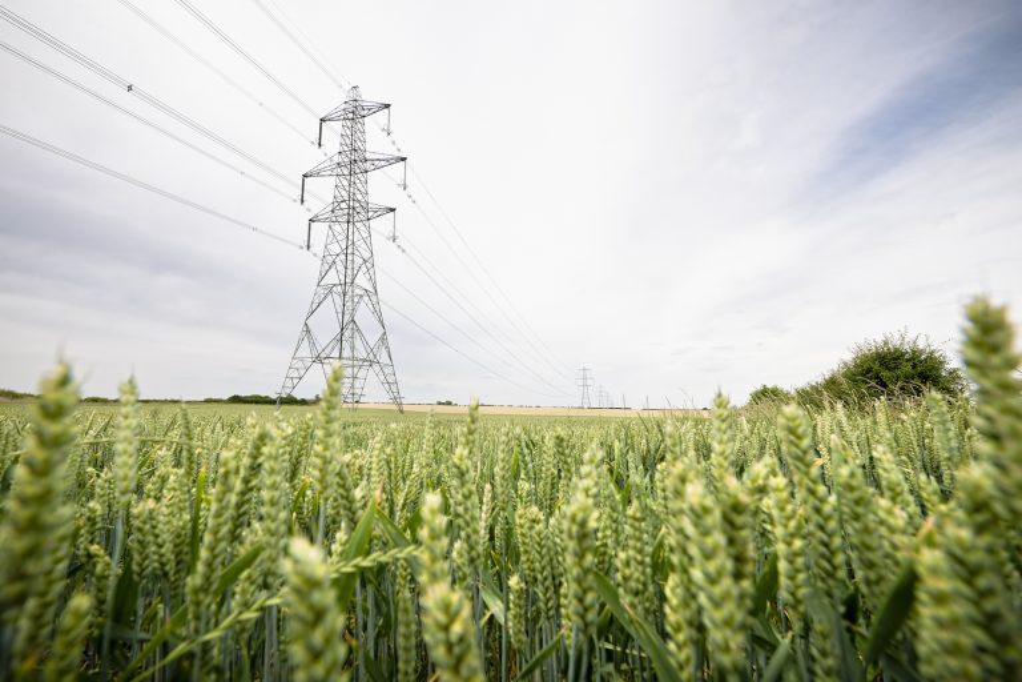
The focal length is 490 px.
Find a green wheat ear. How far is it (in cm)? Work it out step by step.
Position in the image: (997, 394)
Endpoints: (981, 299), (1016, 517)
Span in pixels = sqrt((1016 - 981)^2 + (517 - 299)^2) = 221 px
True span: about 8.5 cm
Depth = focal length * true span / span in pixels = 490 * 8.5 / 221 = 18.8 cm
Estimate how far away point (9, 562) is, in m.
0.188
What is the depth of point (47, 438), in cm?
18.9
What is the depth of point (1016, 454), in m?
0.185
